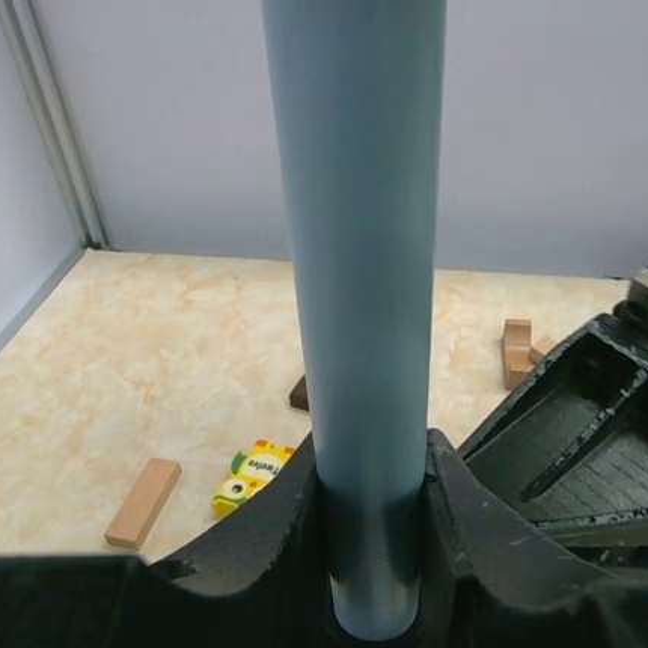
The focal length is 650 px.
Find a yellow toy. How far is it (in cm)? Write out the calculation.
Position in the image: (255, 466)
Edges: (213, 508), (274, 446)
Size in pixels = √((274 − 213)² + (508 − 446)²) = 87 px
Actual size ≈ 6.7 cm
Depth = focal length × actual size / size in pixels = 650 × 6.7 / 87 = 50.1 cm
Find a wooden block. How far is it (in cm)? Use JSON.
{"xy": [149, 493], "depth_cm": 49.5}
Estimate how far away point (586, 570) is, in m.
0.074
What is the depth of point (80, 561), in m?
0.034
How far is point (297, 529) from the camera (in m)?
0.091
